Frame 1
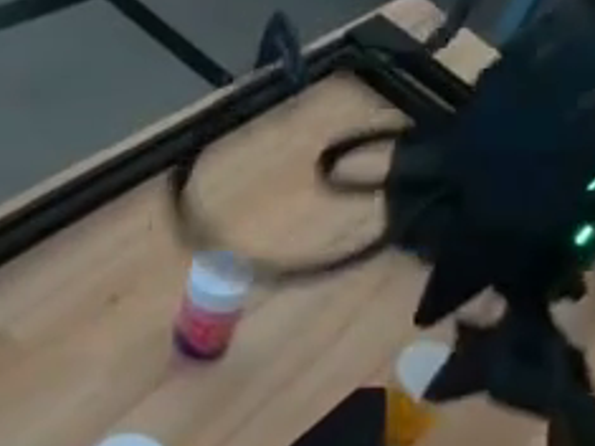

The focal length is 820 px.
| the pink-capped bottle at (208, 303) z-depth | 49.8 cm |
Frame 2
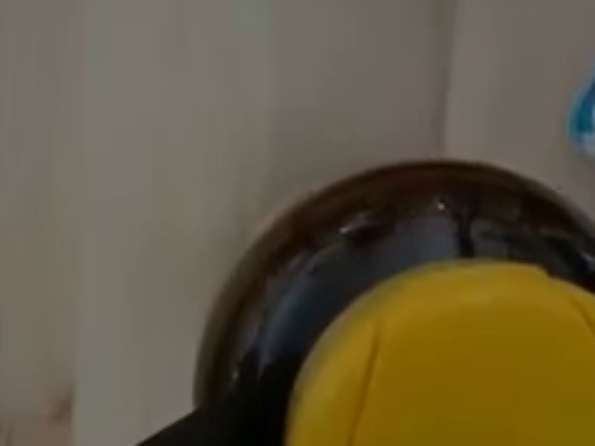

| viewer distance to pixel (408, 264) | 11.2 cm |
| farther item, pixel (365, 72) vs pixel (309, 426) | pixel (365, 72) |
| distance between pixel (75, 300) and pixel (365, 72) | 9.6 cm |
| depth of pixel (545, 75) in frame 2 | 21.8 cm |
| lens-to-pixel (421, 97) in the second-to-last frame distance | 79.3 cm |
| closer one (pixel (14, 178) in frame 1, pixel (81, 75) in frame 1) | pixel (14, 178) in frame 1 |
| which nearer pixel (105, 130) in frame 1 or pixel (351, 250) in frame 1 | pixel (351, 250) in frame 1 |
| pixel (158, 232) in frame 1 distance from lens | 61.1 cm |
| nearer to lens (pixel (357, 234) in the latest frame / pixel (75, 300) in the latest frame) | pixel (357, 234) in the latest frame |
